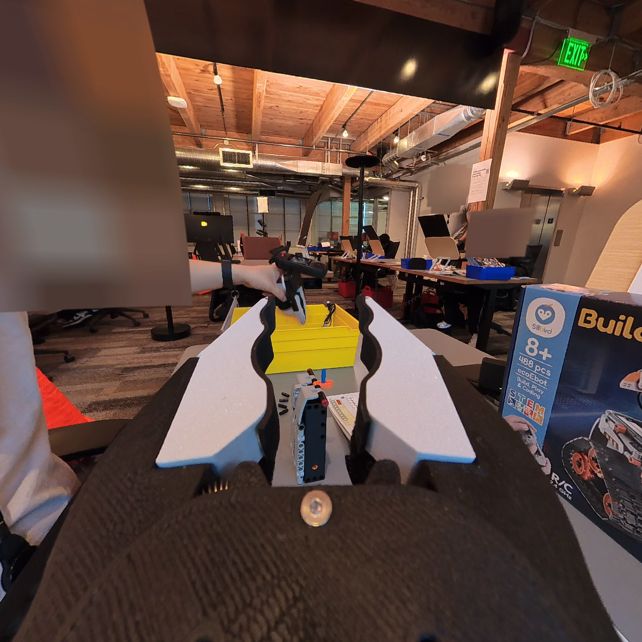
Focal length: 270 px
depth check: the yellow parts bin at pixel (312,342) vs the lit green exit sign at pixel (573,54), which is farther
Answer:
lit green exit sign
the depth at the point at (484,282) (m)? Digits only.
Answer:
2.089
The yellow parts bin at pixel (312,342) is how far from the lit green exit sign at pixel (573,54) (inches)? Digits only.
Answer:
178.5
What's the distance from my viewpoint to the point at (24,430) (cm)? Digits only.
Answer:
28.3
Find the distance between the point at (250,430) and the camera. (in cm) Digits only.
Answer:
6.9
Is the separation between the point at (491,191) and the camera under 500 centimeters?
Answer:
Yes.
